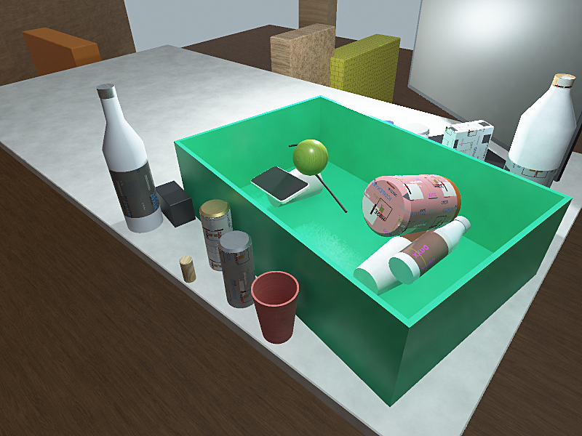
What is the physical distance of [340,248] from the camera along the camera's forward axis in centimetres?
80.6

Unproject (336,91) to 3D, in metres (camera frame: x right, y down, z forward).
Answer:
(0.170, -0.471, 1.517)

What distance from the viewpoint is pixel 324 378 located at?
586 mm

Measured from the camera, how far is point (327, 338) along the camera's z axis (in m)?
0.619

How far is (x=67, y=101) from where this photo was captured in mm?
1493

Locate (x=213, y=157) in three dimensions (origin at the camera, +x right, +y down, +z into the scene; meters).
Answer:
(-0.172, -0.134, 0.899)

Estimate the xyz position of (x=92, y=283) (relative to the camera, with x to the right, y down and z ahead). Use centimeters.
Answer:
(-94.1, 30.8, 192.0)

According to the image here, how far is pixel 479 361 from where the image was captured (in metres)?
0.603

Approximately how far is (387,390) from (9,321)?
5.960ft

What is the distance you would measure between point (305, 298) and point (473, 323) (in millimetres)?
260

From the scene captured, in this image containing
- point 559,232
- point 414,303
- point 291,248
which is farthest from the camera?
point 559,232

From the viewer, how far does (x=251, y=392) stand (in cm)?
146.5

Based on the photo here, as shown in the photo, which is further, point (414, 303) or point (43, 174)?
point (43, 174)

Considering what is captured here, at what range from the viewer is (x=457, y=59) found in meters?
1.039

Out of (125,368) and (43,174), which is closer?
(43,174)

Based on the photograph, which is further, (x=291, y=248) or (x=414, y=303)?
(x=414, y=303)

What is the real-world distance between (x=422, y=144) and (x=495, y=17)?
1.158 ft

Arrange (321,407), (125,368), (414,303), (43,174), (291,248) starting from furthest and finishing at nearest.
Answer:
(125,368) > (321,407) > (43,174) > (414,303) > (291,248)

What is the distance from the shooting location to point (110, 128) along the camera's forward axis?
2.432 ft

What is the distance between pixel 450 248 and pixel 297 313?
0.891 feet

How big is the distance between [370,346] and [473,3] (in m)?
0.855

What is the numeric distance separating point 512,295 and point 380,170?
0.389 m

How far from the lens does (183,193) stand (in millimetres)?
876
